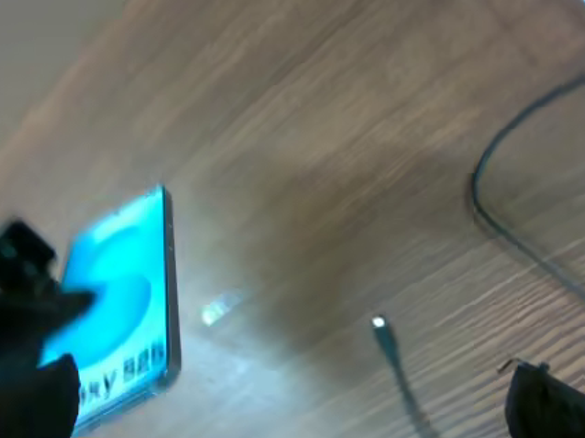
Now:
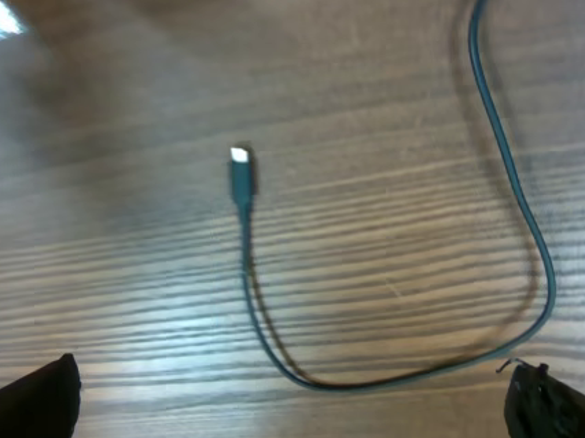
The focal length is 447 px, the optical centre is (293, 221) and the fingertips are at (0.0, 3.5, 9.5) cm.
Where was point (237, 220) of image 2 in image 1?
[391, 368]
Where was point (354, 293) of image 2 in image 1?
[493, 398]
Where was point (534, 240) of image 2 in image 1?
out of view
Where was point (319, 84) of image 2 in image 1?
[409, 265]
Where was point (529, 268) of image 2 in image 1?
out of view
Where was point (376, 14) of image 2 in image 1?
[426, 216]
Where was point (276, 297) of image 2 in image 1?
[440, 420]
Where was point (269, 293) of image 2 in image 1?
[434, 418]
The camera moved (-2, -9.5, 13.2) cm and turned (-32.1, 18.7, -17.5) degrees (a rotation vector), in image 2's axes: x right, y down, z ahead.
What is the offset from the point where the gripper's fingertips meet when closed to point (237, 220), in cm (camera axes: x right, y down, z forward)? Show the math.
Match in image 1: (391, 368)
Lens distortion: small
With the camera's turn undone = (391, 368) rotated by (32.1, -18.7, 17.5) degrees = (233, 111)
Parallax in y = 111 - 220 = -109 px
Pixels from centre = 111 - 221 = -110 px
Depth = (focal length × move down - pixels from centre × move ahead) / parallax = (447 × (-9.5) - (-110) × 13.2) / (-109) = (-4246.5 - (-1452)) / (-109) = -2794.5 / (-109) = 25.6 cm
Right of the camera = (x - centre x) × depth / focal length = (237 - 293) × 25.6 / 447 = -3.2 cm
Down from the camera = (y - centre y) × depth / focal length = (220 - 221) × 25.6 / 447 = -0.1 cm
Offset = (right, down, depth) - fingertips = (-3.2, -0.1, 25.6) - (0.0, 3.5, 9.5) = (-3.2, -3.6, 16.1) cm
Between the fingers? no
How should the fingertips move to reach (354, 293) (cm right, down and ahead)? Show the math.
Match in image 1: (493, 398)
Lens distortion: small
With the camera's turn undone = (493, 398) rotated by (32.1, -18.7, 17.5) degrees = (309, 160)
Parallax in y = 160 - 293 = -133 px
Pixels from centre = 160 - 221 = -61 px
Depth = (focal length × move down - pixels from centre × move ahead) / parallax = (447 × (-9.5) - (-61) × 13.2) / (-133) = (-4246.5 - (-805.2)) / (-133) = -3441.3 / (-133) = 25.9 cm
Right of the camera = (x - centre x) × depth / focal length = (354 - 293) × 25.9 / 447 = 3.5 cm
Down from the camera = (y - centre y) × depth / focal length = (293 - 221) × 25.9 / 447 = 4.2 cm
Offset = (right, down, depth) - fingertips = (3.5, 4.2, 25.9) - (0.0, 3.5, 9.5) = (3.5, 0.7, 16.4) cm
Between the fingers? no
